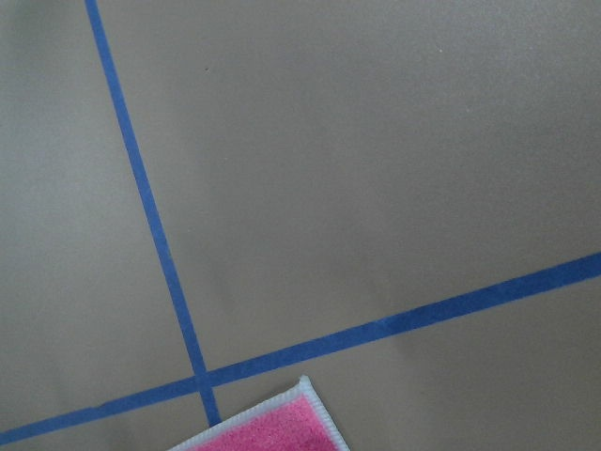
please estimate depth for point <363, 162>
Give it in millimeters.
240

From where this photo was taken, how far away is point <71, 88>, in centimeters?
32.7

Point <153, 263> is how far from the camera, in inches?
11.6

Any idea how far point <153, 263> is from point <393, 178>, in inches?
6.7

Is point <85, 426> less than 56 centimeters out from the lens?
Yes

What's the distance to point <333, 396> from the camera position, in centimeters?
24.4

